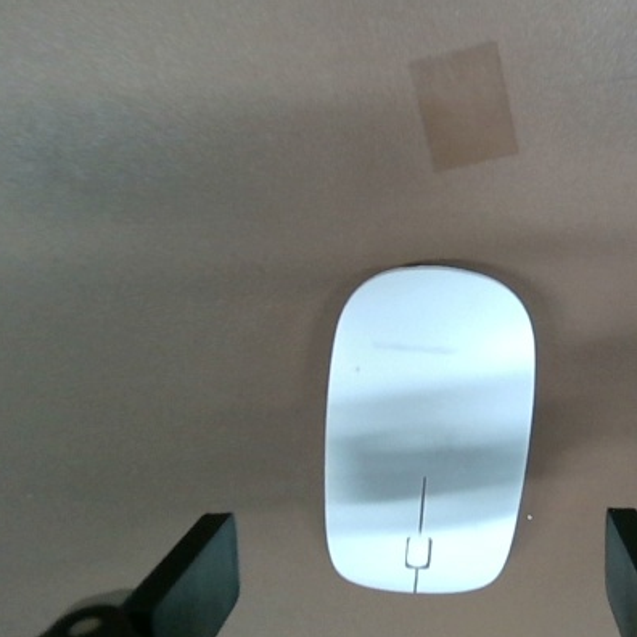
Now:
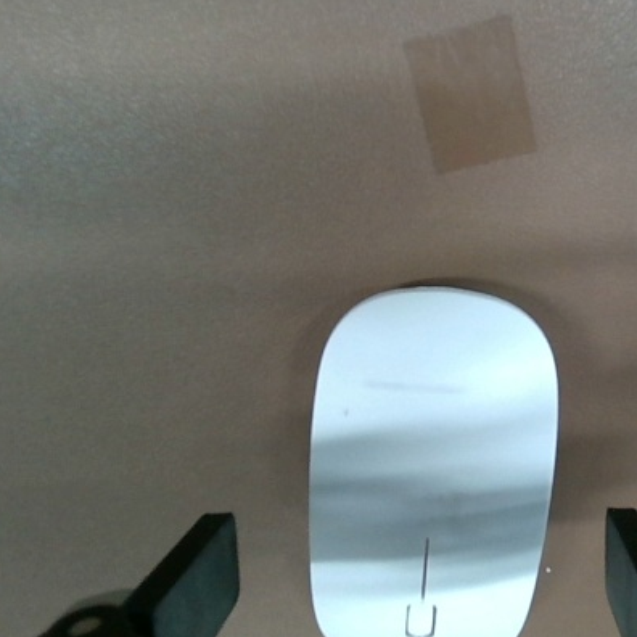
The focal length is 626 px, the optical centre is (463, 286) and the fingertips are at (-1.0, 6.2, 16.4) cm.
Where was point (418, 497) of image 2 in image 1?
[417, 447]
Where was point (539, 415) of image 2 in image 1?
[519, 377]
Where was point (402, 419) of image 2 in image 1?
[405, 376]
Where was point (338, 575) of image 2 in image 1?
[349, 514]
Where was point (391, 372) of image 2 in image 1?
[396, 337]
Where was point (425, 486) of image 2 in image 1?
[422, 438]
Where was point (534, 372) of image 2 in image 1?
[516, 340]
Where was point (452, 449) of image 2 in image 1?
[446, 405]
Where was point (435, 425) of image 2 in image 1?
[432, 383]
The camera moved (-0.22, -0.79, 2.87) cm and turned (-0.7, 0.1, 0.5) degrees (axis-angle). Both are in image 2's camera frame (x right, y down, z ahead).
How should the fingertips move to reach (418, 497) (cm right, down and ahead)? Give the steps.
Match in image 1: (417, 447)
Lens distortion: small
Corrected for the turn = (417, 447) rotated by (0.7, -0.1, -0.5) degrees = (417, 439)
Shift in y = 439 − 497 = -58 px
Pixels from centre = 439 − 286 = 153 px
Depth = (focal length × move down − pixels from centre × move ahead) ÷ shift = (626 × (-0.79) − 153 × 2.87) ÷ (-58) = (-494.54 − 439.11) ÷ (-58) = -933.65 ÷ (-58) = 16.1 cm
Right of the camera = (x − centre x) × depth ÷ focal length = (418 − 463) × 16.1 ÷ 626 = -1.2 cm
Down from the camera = (y − centre y) × depth ÷ focal length = (497 − 286) × 16.1 ÷ 626 = 5.4 cm
Offset = (right, down, depth) − fingertips = (-1.2, 5.4, 16.1) − (-1.0, 6.2, 16.4) = (-0.2, -0.8, -0.3) cm
Between the fingers? yes
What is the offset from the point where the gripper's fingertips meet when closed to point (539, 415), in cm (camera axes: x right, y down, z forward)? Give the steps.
Match in image 1: (519, 377)
Lens distortion: small
Corrected for the turn = (519, 377) rotated by (0.7, -0.1, -0.5) degrees = (519, 369)
Shift in y = 369 − 415 = -46 px
Pixels from centre = 369 − 286 = 83 px
Depth = (focal length × move down − pixels from centre × move ahead) ÷ shift = (626 × (-0.79) − 83 × 2.87) ÷ (-46) = (-494.54 − 238.21) ÷ (-46) = -732.75 ÷ (-46) = 15.9 cm
Right of the camera = (x − centre x) × depth ÷ focal length = (539 − 463) × 15.9 ÷ 626 = 1.9 cm
Down from the camera = (y − centre y) × depth ÷ focal length = (415 − 286) × 15.9 ÷ 626 = 3.3 cm
Offset = (right, down, depth) − fingertips = (1.9, 3.3, 15.9) − (-1.0, 6.2, 16.4) = (2.9, -2.9, -0.5) cm
Between the fingers? no
